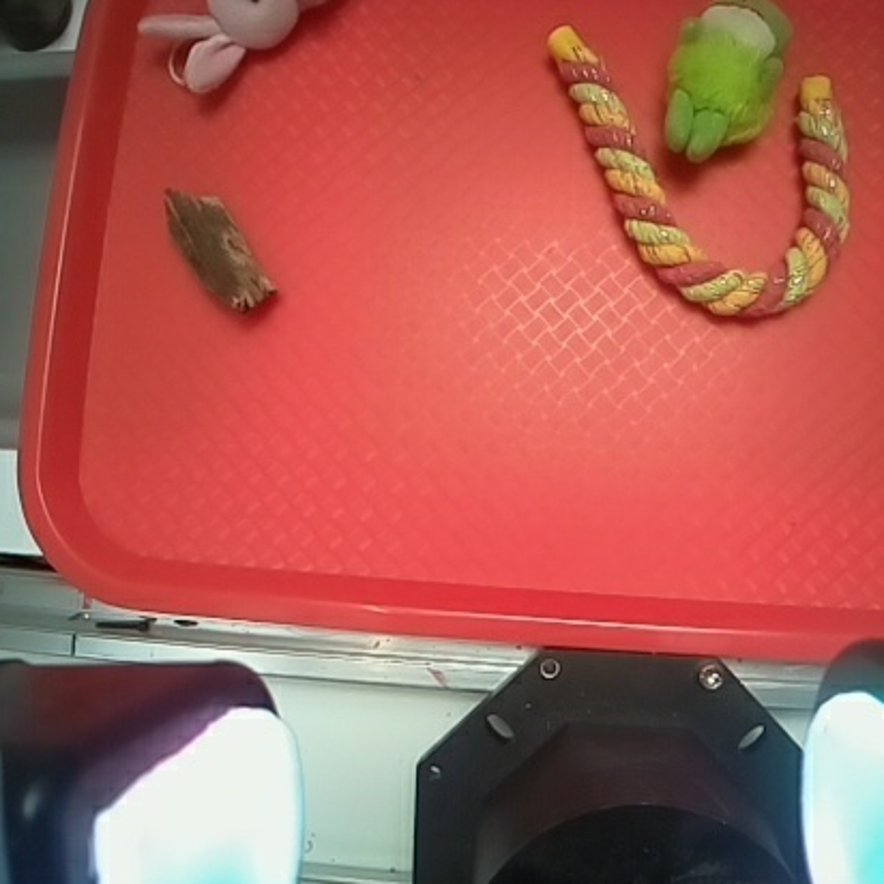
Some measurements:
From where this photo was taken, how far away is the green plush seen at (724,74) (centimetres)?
Roughly 25.8 centimetres.
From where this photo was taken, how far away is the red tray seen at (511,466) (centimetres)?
Roughly 27.8 centimetres.
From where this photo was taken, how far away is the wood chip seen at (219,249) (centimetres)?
Roughly 27.3 centimetres.
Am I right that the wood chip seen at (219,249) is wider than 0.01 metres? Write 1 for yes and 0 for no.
1
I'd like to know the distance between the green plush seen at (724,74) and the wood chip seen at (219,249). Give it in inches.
Roughly 8.0 inches.
